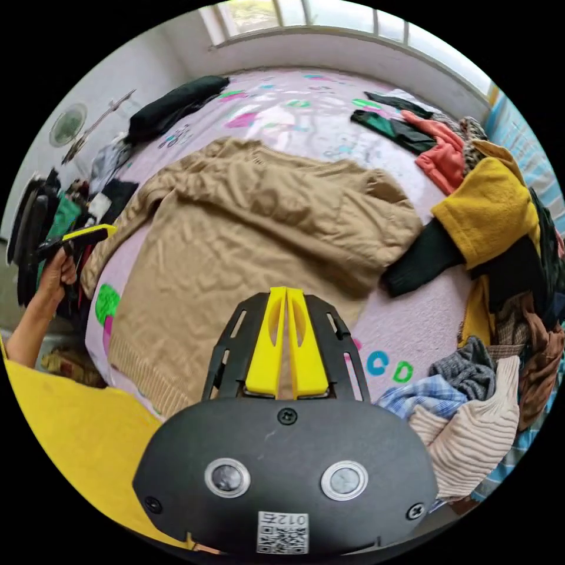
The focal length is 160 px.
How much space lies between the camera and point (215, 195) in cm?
33.7

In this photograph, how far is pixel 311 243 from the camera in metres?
0.305

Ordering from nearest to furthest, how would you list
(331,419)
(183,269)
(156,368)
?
(331,419), (156,368), (183,269)

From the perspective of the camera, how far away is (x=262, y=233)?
0.341 metres

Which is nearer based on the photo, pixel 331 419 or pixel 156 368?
pixel 331 419

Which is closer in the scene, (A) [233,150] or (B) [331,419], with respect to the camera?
(B) [331,419]

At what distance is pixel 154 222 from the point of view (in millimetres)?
349

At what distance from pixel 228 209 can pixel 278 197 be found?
4.69 inches

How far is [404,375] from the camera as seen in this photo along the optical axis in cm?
27.5

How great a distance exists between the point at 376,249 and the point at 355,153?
36.7 cm

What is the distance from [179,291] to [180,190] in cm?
26.7

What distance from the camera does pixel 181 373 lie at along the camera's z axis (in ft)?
0.873

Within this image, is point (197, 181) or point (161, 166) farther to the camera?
point (161, 166)

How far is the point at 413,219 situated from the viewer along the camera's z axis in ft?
0.887

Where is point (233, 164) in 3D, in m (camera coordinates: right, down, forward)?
(-0.123, -0.305, 0.328)

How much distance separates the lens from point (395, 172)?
357 mm

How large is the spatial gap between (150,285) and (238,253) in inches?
9.74

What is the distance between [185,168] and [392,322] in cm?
66.4

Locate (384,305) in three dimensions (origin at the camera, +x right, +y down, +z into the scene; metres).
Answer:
(0.212, 0.034, 0.305)

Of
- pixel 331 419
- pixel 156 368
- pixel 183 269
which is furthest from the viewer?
pixel 183 269

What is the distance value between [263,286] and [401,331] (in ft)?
1.013

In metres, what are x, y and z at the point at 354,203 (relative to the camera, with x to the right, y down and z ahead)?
(0.145, -0.173, 0.293)

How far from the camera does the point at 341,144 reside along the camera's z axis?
390 mm
